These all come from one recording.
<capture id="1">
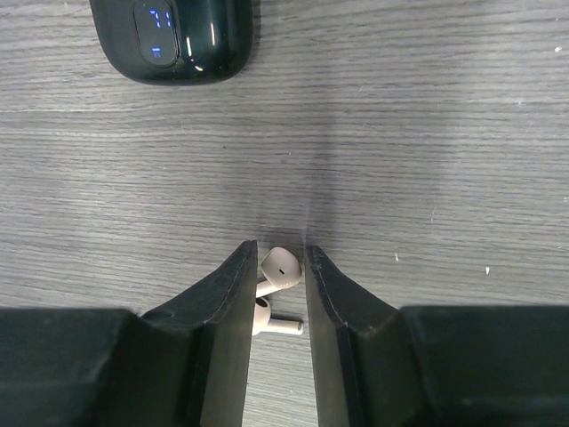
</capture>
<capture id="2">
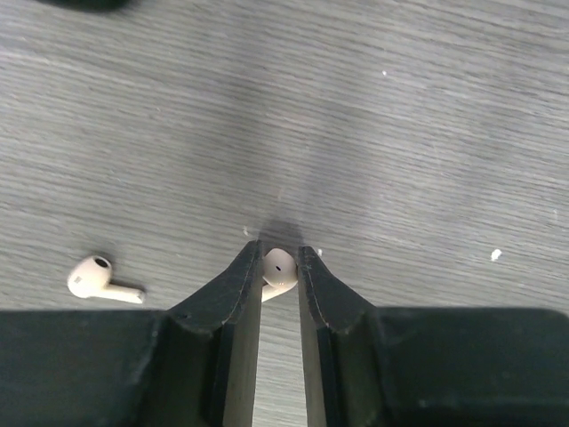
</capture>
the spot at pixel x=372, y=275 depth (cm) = 16
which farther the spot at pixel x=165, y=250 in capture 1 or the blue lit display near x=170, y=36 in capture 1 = spot at pixel x=165, y=250 in capture 1
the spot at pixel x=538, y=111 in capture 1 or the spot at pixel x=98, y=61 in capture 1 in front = spot at pixel x=538, y=111 in capture 1
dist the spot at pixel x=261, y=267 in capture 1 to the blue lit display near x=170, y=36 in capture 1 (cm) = 9
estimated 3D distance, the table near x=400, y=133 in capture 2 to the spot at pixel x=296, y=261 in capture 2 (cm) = 7
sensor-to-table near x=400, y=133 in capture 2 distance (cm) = 14
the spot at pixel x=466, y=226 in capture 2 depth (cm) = 15
